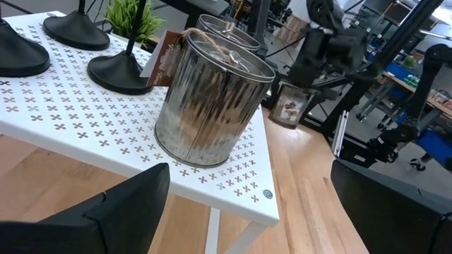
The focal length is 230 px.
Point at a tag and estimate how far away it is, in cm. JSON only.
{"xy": [160, 67], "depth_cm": 18.6}
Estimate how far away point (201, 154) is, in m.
0.19
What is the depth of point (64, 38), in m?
0.25
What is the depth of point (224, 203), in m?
0.18
